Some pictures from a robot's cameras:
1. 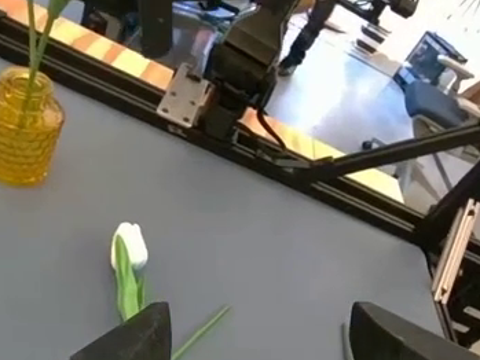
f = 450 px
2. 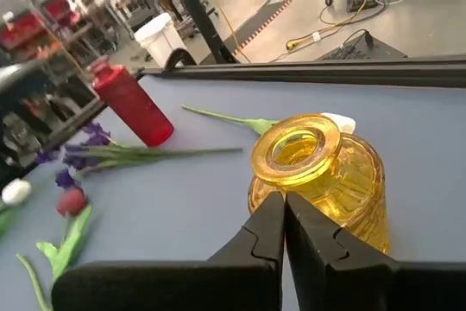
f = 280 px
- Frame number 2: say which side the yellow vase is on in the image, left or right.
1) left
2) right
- 2) right
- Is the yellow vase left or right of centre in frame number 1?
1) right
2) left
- 2) left
